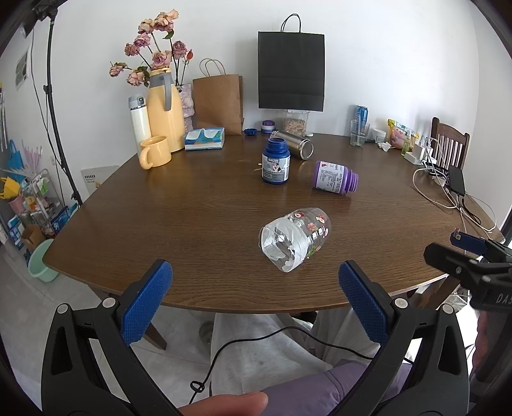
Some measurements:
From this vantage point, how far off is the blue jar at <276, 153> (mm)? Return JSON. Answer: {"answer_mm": 415}
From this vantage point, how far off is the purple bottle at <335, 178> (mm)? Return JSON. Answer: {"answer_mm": 389}
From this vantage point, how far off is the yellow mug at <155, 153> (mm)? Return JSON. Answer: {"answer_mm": 524}
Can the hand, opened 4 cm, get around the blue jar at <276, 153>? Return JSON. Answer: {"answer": false}
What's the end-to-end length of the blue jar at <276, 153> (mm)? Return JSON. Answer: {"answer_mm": 106}
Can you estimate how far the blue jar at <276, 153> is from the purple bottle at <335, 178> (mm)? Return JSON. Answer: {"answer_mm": 137}
